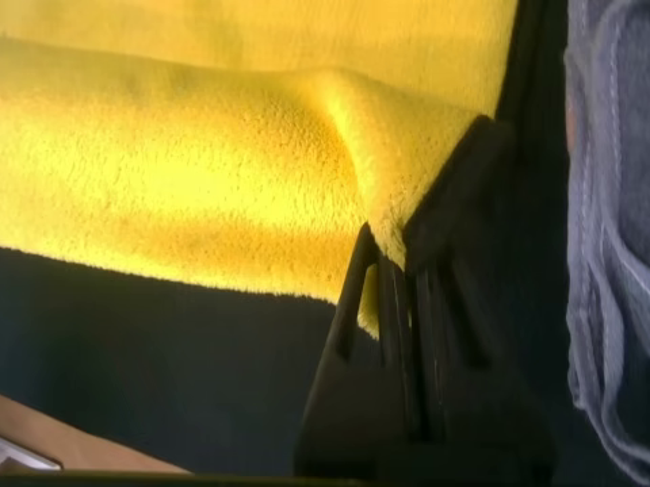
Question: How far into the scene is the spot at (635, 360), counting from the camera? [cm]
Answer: 13.7cm

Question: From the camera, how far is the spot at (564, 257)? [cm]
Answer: 16.9cm

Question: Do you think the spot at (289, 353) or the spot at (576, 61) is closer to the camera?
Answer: the spot at (576, 61)

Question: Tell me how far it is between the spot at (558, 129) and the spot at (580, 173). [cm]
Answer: 2.7cm

